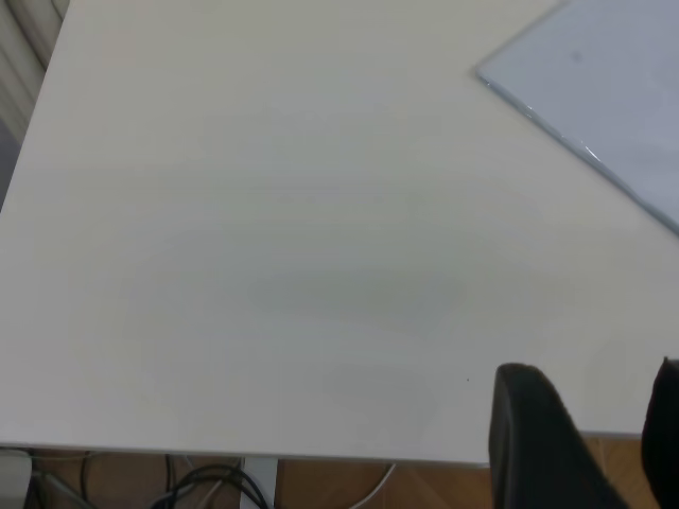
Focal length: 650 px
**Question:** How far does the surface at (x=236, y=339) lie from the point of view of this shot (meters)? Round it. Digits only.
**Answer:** 0.49

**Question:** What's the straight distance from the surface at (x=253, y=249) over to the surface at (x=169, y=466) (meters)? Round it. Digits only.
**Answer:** 0.95

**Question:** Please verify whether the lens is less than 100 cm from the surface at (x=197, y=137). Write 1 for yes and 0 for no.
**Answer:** 1

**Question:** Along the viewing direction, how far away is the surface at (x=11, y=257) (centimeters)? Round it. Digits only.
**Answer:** 52

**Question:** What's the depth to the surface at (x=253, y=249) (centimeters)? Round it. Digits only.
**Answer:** 52

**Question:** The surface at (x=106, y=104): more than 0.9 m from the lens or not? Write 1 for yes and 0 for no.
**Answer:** 0

